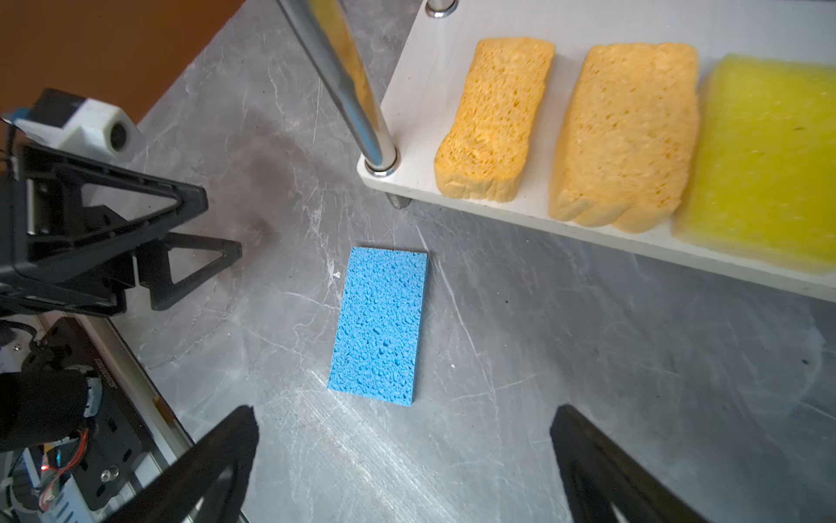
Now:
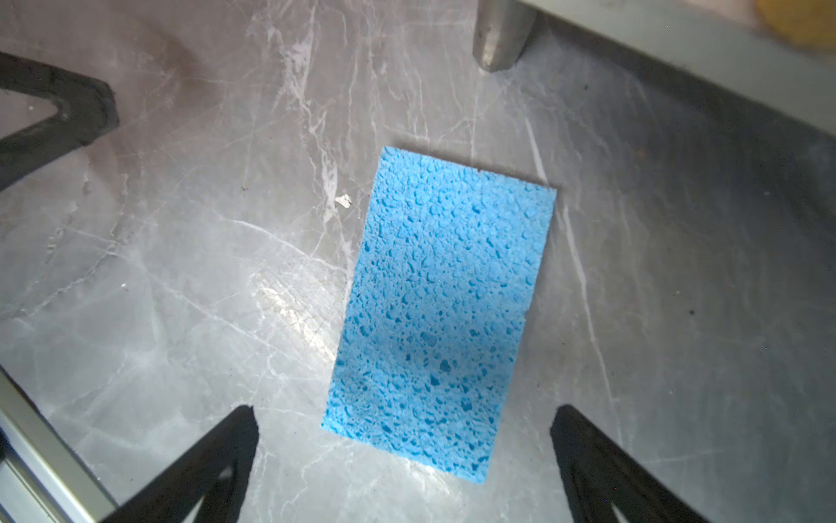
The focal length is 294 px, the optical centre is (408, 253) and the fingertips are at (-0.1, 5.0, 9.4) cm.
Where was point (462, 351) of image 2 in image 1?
[392, 334]
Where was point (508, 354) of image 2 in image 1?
[414, 332]
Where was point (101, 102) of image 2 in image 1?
[237, 248]
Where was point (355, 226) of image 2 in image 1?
[342, 285]
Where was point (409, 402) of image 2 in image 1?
[369, 366]
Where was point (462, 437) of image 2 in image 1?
[397, 380]
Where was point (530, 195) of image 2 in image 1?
[415, 257]
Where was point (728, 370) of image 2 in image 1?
[530, 328]
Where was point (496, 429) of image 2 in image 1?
[412, 372]
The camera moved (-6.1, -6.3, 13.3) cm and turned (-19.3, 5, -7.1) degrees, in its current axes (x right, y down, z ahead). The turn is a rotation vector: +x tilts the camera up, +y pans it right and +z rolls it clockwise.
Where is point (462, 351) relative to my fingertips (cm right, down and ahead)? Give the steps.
Same point in image 1: (392, 334)
Lens distortion: small
Without the rotation = (392, 334) rotated by (19.3, -5, 7.1) degrees = (363, 229)
Parallax in y = 229 - 351 = -122 px
Pixels from centre = 229 - 253 = -24 px
Depth = (focal length * move down - pixels from centre * move ahead) / parallax = (294 * (-6.3) - (-24) * 13.3) / (-122) = (-1852.2 - (-319.2)) / (-122) = -1533 / (-122) = 12.6 cm
Right of the camera: about 2.3 cm
Down from the camera: about 3.9 cm
Offset = (right, down, depth) - fingertips = (2.3, 3.9, 12.6) - (-0.1, 5.0, 9.4) = (2.4, -1.1, 3.2) cm
Is that point where the fingertips would close? no
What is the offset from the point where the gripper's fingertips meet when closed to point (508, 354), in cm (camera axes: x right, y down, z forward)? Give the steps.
Same point in image 1: (414, 332)
Lens distortion: small
Without the rotation = (414, 332) rotated by (19.3, -5, 7.1) degrees = (385, 230)
Parallax in y = 230 - 354 = -124 px
Pixels from centre = 230 - 253 = -23 px
Depth = (focal length * move down - pixels from centre * move ahead) / parallax = (294 * (-6.3) - (-23) * 13.3) / (-124) = (-1852.2 - (-305.9)) / (-124) = -1546.3 / (-124) = 12.5 cm
Right of the camera: about 4.2 cm
Down from the camera: about 4.0 cm
Offset = (right, down, depth) - fingertips = (4.2, 4.0, 12.5) - (-0.1, 5.0, 9.4) = (4.3, -1.0, 3.1) cm
Is that point where the fingertips would close? no
